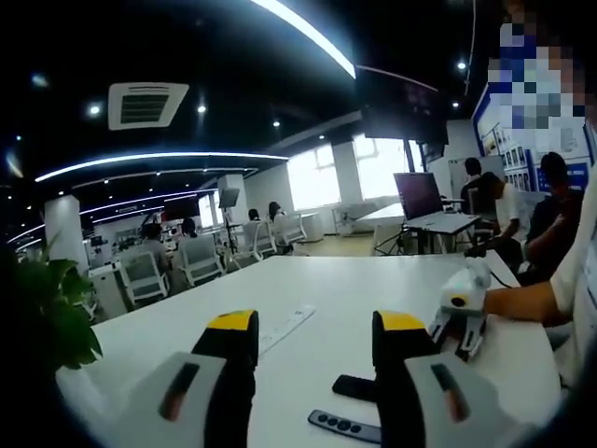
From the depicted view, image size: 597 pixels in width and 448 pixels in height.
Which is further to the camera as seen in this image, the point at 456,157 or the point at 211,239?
the point at 456,157

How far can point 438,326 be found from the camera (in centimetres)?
24.0

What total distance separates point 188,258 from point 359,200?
394.3 cm

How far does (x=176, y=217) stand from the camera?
2638mm

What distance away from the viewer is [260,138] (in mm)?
4209

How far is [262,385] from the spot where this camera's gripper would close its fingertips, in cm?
26.5

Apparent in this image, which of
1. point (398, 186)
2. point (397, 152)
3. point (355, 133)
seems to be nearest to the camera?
point (398, 186)

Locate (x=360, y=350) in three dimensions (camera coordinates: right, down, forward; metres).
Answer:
(0.092, 0.232, 0.309)

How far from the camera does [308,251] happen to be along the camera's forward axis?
13.036 ft

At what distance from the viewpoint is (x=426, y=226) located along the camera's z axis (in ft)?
2.363

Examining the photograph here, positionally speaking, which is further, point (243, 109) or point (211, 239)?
point (243, 109)

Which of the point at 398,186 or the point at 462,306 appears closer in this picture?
the point at 462,306

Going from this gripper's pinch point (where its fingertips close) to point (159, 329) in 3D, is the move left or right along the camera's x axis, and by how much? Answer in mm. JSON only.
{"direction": "left", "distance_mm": 472}

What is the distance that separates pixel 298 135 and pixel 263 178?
7.324 ft

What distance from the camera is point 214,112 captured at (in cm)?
257.5

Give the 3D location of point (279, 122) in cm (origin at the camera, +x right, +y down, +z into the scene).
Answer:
(-67.6, -218.3, 368.4)

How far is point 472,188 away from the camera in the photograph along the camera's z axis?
157.7 centimetres

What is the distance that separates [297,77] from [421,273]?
2.977m

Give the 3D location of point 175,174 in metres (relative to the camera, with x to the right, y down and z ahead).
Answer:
(-3.946, -1.531, 4.573)

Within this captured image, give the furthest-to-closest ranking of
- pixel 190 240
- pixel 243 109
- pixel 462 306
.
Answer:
pixel 243 109 > pixel 190 240 > pixel 462 306

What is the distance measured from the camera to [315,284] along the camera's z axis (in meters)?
0.673

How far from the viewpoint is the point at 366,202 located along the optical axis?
4653mm

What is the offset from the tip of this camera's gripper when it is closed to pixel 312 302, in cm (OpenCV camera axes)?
(0.4, 17.0, 41.8)

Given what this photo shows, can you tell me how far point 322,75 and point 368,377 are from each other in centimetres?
327.9

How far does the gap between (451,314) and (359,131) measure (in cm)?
489.2

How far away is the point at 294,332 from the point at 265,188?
6.134m

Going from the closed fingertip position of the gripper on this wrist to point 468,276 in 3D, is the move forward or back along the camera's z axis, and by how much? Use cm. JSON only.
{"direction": "forward", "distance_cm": 8.2}
